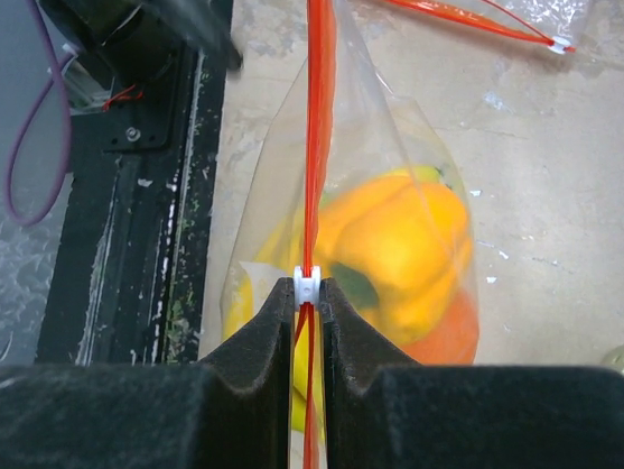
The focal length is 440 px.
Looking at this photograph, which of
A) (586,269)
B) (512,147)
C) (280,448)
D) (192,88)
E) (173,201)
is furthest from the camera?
(192,88)

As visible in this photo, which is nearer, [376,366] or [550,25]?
[376,366]

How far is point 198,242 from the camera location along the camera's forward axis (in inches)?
15.30

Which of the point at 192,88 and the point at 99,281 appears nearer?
the point at 99,281

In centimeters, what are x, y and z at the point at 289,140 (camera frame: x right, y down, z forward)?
(-2.0, -8.5, 40.2)

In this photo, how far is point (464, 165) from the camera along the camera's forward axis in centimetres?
36.3

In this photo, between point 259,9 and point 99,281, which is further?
point 259,9

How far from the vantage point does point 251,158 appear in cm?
40.5

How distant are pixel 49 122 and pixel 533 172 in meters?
0.467

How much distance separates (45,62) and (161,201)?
23.8 cm

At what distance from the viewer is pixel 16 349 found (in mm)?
378

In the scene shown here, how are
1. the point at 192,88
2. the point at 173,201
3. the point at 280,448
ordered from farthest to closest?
1. the point at 192,88
2. the point at 173,201
3. the point at 280,448

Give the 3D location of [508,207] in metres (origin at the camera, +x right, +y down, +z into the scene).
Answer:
(0.154, -0.022, 0.345)

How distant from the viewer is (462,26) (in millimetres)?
406

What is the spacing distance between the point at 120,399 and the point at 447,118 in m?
0.387

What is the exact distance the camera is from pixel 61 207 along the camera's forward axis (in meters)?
0.419

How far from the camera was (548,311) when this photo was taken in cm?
31.6

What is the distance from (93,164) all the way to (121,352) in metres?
0.186

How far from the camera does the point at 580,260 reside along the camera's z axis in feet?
1.057

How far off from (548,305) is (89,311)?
1.210 ft

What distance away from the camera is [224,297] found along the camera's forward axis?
13.85 inches

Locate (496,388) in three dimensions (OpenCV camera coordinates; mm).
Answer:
(14, 12, 33)

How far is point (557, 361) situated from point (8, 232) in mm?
487
